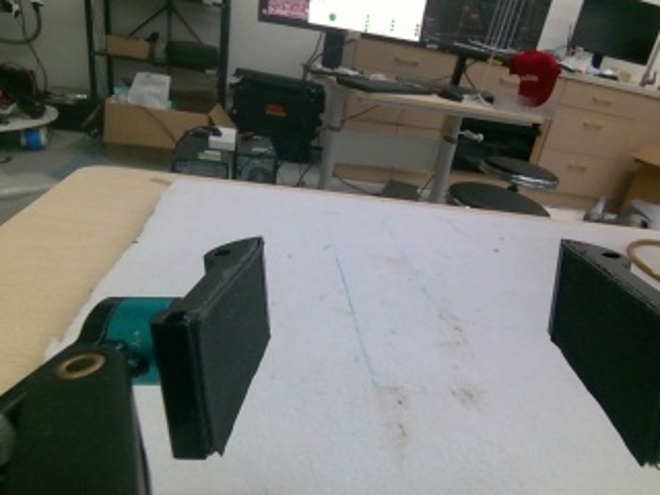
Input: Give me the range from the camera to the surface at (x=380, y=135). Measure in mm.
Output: Looks like 2009 millimeters.
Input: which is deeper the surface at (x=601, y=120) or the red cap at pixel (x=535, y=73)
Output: I'd go with the surface at (x=601, y=120).
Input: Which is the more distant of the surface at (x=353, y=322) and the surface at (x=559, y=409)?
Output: I think the surface at (x=353, y=322).
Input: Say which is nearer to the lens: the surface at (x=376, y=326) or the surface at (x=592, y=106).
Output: The surface at (x=376, y=326) is closest.
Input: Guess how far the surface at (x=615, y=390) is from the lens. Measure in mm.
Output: Maybe 81 millimeters.
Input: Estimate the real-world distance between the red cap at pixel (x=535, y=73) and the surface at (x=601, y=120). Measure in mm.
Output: Straight line: 1531 millimeters.
